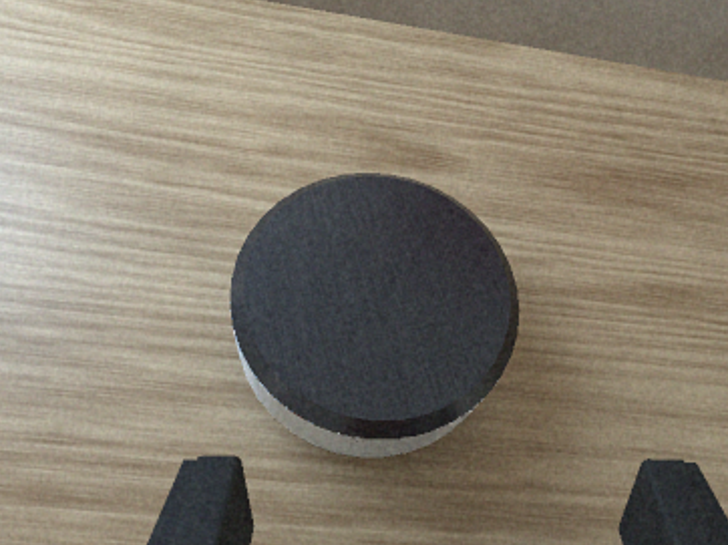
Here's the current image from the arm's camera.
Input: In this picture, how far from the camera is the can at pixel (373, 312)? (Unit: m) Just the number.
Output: 0.187
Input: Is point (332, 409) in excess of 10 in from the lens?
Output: no
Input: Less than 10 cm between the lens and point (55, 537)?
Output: no
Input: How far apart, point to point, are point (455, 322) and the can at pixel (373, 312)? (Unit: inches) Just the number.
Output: 0.9
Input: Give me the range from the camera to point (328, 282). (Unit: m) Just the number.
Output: 0.189
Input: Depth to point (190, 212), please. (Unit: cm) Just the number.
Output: 23.5
